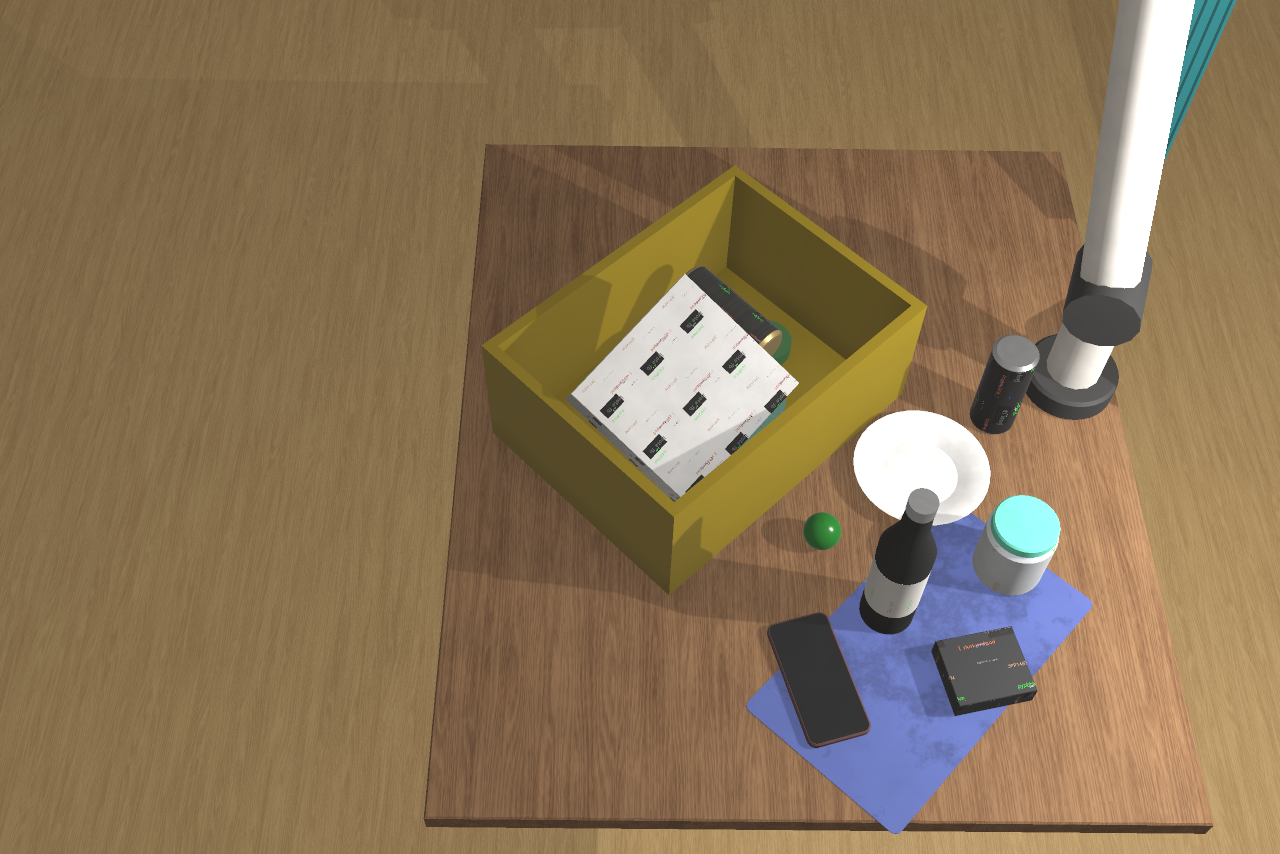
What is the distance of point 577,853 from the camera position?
235.2 cm

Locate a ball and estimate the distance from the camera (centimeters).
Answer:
(822, 531), 157.2 centimeters

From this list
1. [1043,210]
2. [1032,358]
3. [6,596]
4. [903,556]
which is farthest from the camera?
[6,596]

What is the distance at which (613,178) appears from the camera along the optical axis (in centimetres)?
192.5

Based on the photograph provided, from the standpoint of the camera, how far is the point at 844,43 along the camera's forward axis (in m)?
3.488

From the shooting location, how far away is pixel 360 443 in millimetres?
2805

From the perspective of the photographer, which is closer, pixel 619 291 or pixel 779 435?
pixel 779 435

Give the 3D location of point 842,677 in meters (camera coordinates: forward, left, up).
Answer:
(1.507, -0.216, -0.267)

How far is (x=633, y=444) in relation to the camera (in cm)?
150.1

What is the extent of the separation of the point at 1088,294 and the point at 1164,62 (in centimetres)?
30.9

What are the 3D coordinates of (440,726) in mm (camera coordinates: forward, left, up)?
(1479, 209, -313)

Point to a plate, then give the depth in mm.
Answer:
[921,462], 1667 mm

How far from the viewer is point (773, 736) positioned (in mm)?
1478

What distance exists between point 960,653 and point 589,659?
1.299ft

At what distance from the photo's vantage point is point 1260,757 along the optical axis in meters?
2.463

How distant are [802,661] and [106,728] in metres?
1.480

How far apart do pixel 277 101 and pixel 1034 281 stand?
2.122 metres

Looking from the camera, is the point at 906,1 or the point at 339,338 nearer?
the point at 339,338

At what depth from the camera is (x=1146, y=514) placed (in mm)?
2737
